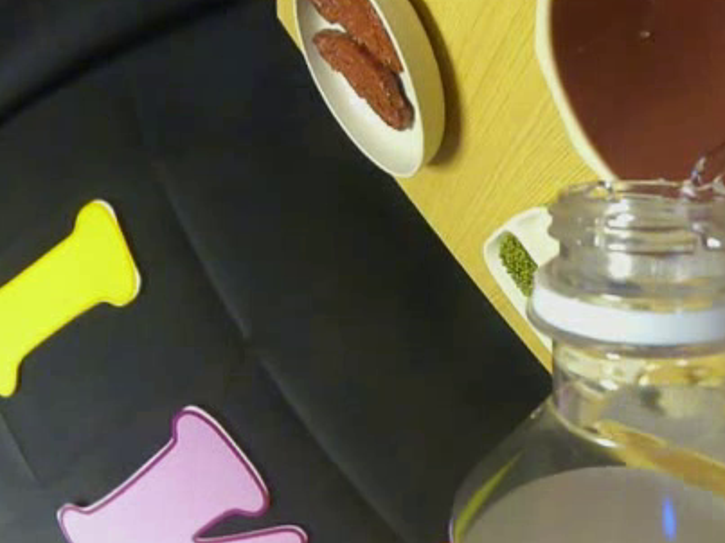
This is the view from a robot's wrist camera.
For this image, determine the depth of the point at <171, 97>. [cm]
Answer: The depth is 82.2cm.
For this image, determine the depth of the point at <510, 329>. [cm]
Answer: The depth is 64.5cm.
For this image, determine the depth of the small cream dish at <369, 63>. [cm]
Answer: The depth is 43.1cm.
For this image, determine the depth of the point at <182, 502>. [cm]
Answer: The depth is 62.2cm.
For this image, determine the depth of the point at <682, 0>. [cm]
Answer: The depth is 13.4cm.
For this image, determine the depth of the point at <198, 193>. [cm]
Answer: The depth is 75.2cm.
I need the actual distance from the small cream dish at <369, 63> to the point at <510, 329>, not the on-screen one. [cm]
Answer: Around 37.3cm.
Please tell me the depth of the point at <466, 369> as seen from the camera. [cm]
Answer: Around 63.4cm.
